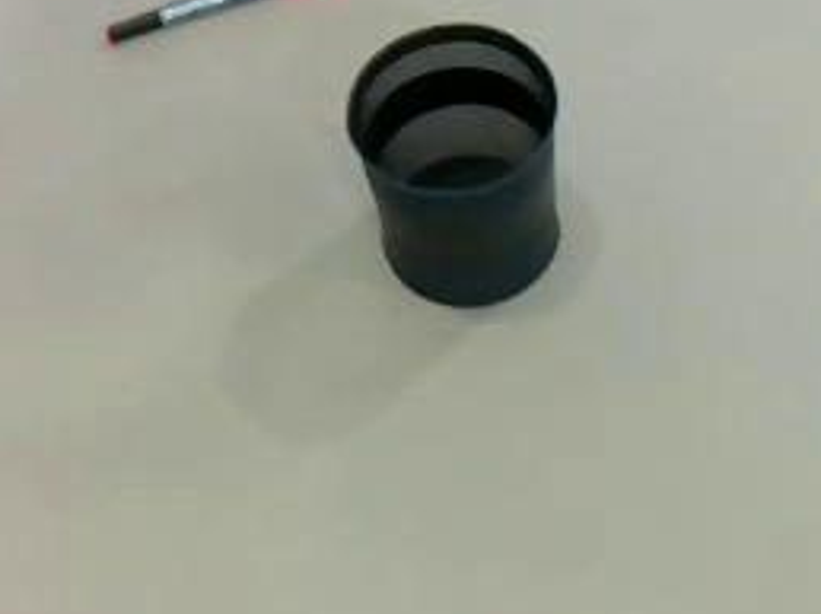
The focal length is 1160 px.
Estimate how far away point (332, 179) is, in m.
0.544
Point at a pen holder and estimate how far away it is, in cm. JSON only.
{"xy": [456, 103], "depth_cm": 49.2}
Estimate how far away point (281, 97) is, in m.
0.564
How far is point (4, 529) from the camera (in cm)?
49.2
